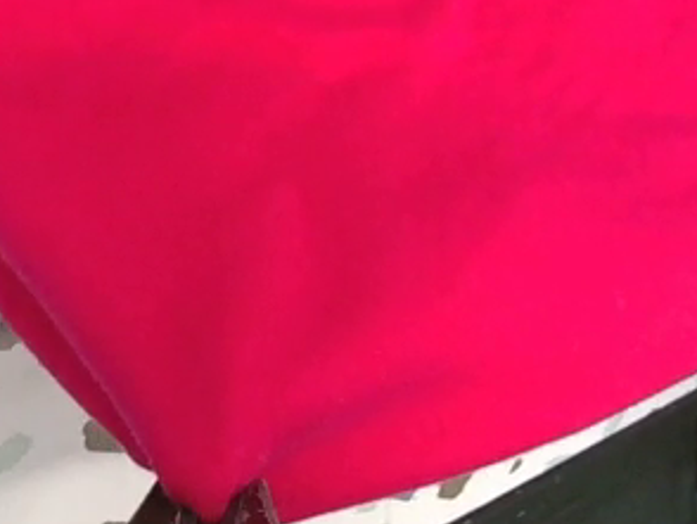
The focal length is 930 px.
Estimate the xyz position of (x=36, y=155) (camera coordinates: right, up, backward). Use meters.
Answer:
(-0.060, 0.020, -0.175)

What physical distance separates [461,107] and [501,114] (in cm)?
1.0

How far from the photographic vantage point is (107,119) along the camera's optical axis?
18.6 centimetres

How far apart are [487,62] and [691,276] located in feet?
0.238

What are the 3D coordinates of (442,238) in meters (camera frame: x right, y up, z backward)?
(0.020, 0.005, -0.210)

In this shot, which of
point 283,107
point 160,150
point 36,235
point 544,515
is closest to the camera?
point 36,235

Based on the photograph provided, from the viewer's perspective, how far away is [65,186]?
174mm

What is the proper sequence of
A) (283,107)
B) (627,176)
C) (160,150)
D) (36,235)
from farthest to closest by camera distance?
(627,176) > (283,107) > (160,150) > (36,235)

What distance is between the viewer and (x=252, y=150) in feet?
0.658

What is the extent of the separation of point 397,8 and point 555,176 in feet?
0.183

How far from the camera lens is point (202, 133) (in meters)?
0.196

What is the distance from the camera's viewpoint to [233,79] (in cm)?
20.5

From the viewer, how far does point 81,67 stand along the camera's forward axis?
0.186 m

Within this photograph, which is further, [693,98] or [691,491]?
[691,491]

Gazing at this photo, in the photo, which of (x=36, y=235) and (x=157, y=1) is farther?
(x=157, y=1)

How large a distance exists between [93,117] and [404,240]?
0.232 feet

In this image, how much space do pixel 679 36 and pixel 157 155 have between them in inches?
5.79

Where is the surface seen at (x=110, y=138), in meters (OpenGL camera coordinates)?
(-0.048, 0.025, -0.185)

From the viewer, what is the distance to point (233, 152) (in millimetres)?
198

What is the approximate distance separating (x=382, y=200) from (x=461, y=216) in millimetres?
19

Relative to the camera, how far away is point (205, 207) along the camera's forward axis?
0.613ft

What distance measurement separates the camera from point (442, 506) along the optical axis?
31.2 cm

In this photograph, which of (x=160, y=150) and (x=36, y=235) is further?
(x=160, y=150)
